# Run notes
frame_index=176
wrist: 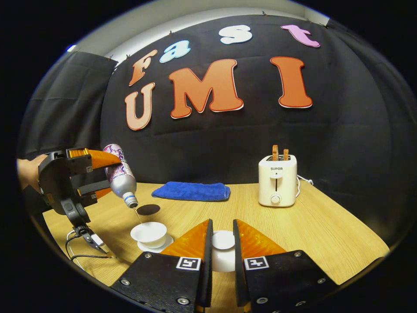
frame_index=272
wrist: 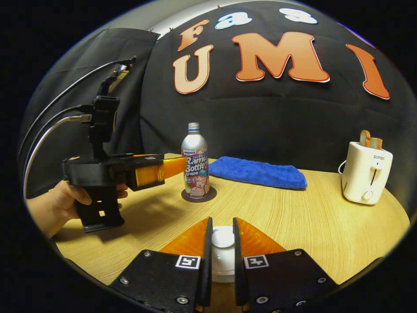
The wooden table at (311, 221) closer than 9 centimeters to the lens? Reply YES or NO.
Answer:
NO
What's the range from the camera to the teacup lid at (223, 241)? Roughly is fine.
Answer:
10 centimeters
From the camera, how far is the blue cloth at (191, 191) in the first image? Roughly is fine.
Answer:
54 centimeters
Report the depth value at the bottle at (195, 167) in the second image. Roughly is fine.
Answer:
28 centimeters
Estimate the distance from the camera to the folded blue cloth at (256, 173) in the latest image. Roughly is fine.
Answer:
40 centimeters
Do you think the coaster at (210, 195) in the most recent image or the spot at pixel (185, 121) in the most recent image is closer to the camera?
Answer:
The coaster at (210, 195) in the most recent image
